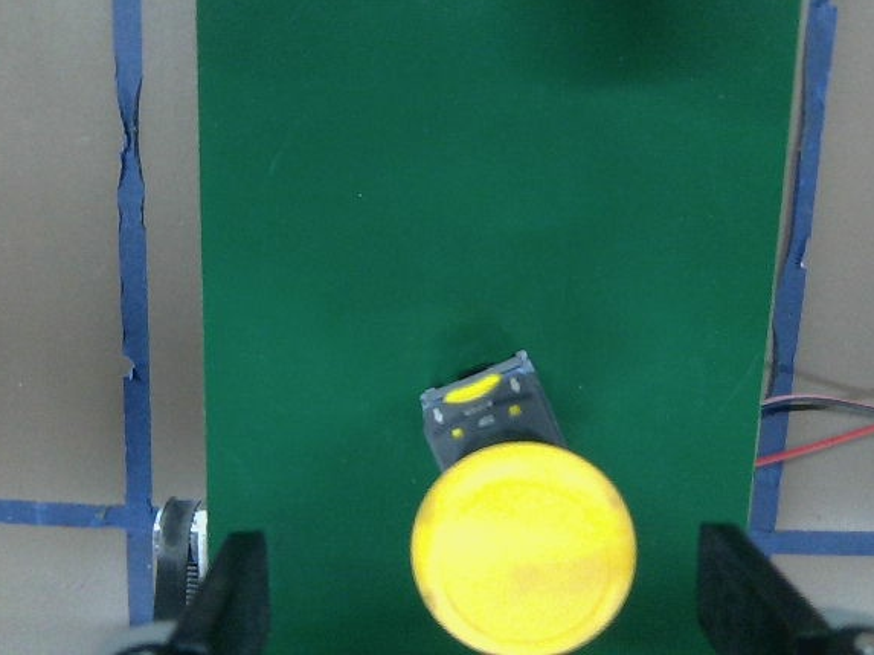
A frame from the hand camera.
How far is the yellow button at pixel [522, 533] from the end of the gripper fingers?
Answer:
1.1 inches
